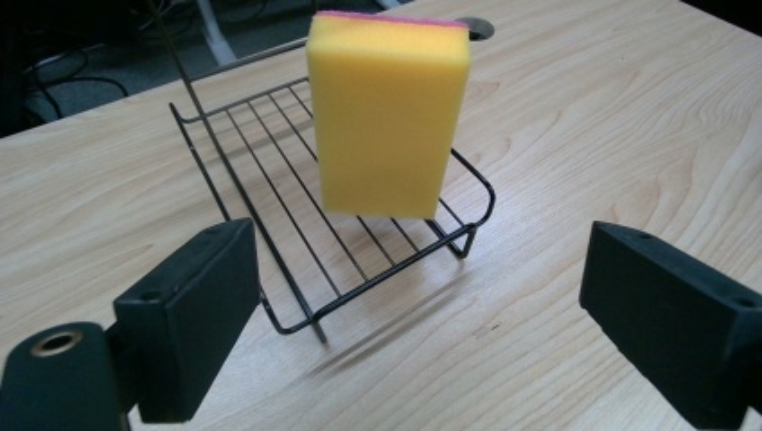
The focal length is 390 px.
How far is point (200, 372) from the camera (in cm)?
7.0
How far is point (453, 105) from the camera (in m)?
0.175
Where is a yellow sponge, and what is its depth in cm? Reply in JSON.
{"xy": [387, 63], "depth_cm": 16.0}
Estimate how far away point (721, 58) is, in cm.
40.3
